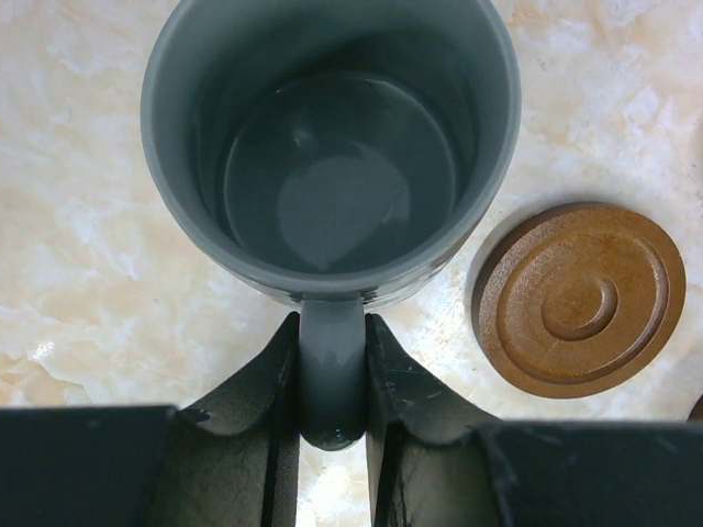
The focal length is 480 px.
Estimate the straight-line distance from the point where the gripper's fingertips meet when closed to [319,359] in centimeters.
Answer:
3.7

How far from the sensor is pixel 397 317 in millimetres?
257

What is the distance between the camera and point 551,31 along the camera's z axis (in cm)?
21.8

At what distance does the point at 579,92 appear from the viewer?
0.745 feet

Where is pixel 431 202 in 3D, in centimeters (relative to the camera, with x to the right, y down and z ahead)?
(2.6, -2.0, 15.8)

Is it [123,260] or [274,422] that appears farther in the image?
[123,260]

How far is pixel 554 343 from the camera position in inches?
10.14

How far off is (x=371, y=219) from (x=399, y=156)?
0.074 feet

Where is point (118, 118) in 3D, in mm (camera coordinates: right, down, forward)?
(-109, -68, 217)

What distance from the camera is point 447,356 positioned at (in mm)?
267

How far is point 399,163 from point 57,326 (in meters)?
0.206

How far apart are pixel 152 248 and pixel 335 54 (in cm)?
14.4

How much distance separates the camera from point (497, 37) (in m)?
0.112

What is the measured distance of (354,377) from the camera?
113mm

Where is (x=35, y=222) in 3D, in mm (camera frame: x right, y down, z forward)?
(-157, -21, 229)

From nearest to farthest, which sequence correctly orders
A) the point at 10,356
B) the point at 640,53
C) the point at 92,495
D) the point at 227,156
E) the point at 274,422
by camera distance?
1. the point at 92,495
2. the point at 274,422
3. the point at 227,156
4. the point at 640,53
5. the point at 10,356

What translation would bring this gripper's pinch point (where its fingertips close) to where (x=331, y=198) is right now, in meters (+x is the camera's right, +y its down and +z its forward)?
(-0.002, -0.041, 0.009)

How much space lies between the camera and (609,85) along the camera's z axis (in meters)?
0.227

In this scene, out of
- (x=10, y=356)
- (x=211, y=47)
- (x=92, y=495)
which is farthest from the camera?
(x=10, y=356)

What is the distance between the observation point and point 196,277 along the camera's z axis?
0.243m

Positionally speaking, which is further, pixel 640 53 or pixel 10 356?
pixel 10 356

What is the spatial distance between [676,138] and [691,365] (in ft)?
0.434

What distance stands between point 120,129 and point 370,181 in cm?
13.5

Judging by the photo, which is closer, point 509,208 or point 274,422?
point 274,422

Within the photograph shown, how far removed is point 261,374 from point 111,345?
0.644ft

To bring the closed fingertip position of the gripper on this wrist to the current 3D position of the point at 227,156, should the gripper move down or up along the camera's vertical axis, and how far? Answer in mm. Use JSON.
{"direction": "up", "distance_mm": 55}

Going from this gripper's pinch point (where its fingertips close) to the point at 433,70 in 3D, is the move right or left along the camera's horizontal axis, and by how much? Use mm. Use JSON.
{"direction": "right", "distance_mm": 29}
